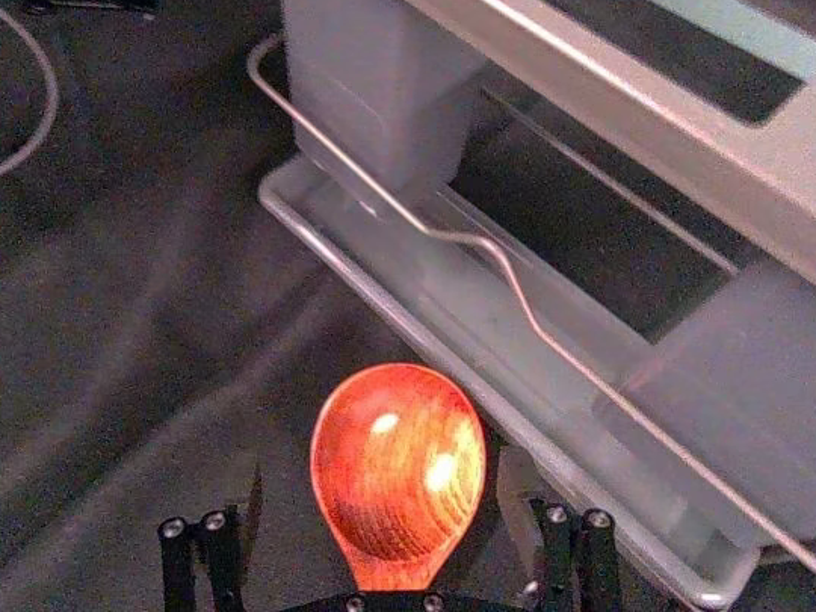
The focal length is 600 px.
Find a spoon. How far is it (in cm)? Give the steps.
Location: (398, 438)
Endpoints: (312, 477), (484, 477)
Size in the image = 484 - 312 = 172 px
True size ≈ 5.9 cm
Depth = focal length · true size / size in the image = 600 · 5.9 / 172 = 20.6 cm
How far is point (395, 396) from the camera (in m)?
0.214
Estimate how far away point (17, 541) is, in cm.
21.2
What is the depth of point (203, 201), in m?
0.289
